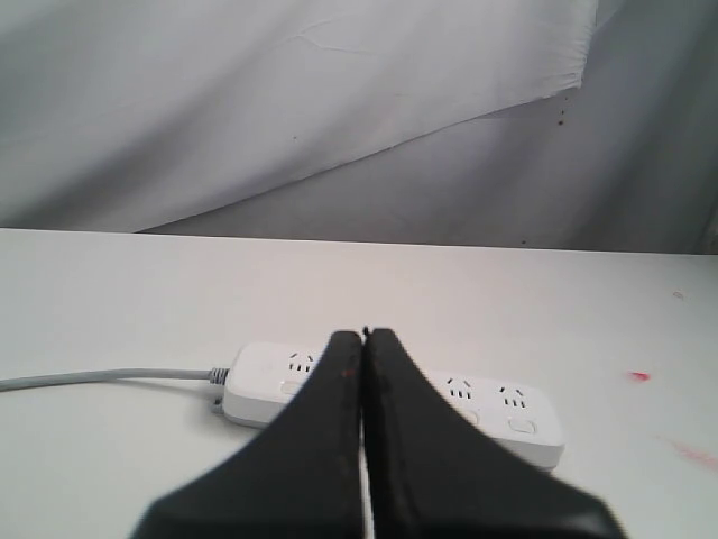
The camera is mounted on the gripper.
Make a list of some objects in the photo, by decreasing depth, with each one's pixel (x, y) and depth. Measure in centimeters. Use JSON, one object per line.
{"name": "white cloth sheet", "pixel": [128, 115], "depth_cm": 67.7}
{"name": "white power strip", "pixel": [263, 377], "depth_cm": 39.8}

